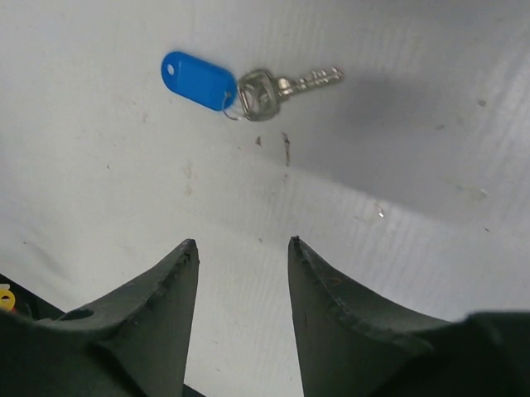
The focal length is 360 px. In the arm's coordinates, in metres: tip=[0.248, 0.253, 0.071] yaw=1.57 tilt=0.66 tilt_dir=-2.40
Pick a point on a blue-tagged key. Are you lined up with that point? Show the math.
Blue-tagged key: pixel (245, 85)
Going straight down, the gripper lands at: (291, 198)
Offset right in the picture: about -0.027 m
Offset up in the picture: about 0.058 m
Picture right, in the arm's axes = (cos(yaw), sin(yaw)) = (cos(1.57), sin(1.57)) = (0.001, 1.000)
Picture up, in the arm's axes = (-sin(yaw), cos(yaw)) = (-1.000, 0.001)
Move = offset right * picture right + offset up * picture up = -0.027 * (0.001, 1.000) + 0.058 * (-1.000, 0.001) = (-0.058, -0.027) m
Goal = tip + move = (0.248, 0.253) + (-0.058, -0.027) = (0.190, 0.226) m
Distance to move = sqrt((-0.058)^2 + (-0.027)^2) = 0.064 m
Lined up (within 0.02 m)? 0.064 >= 0.02, so no
